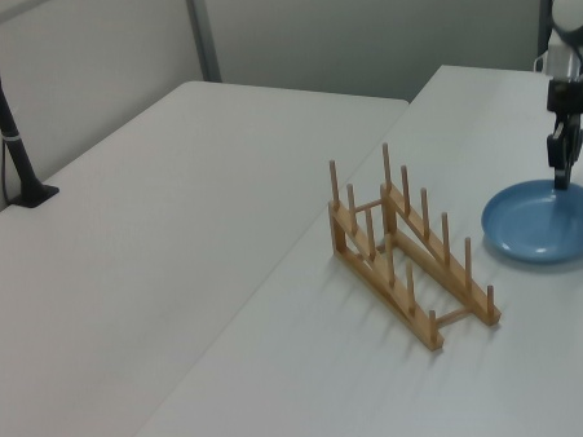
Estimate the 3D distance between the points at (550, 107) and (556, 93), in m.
0.027
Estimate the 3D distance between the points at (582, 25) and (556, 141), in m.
0.208
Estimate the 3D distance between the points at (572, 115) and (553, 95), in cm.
4.5
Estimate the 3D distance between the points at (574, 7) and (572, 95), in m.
0.180
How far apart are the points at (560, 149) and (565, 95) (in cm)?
8.6
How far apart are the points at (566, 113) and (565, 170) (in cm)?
9.8
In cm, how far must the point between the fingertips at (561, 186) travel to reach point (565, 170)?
3.5
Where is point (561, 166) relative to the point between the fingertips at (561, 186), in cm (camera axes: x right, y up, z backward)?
-0.6, 3.1, 2.8
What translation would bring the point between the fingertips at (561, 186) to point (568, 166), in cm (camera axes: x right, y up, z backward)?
0.5, 3.1, 2.9
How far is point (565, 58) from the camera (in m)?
1.243
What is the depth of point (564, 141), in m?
1.267
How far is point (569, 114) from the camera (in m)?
1.274
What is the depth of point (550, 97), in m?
1.290
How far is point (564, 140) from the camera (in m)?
1.263
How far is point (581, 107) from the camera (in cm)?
126.7
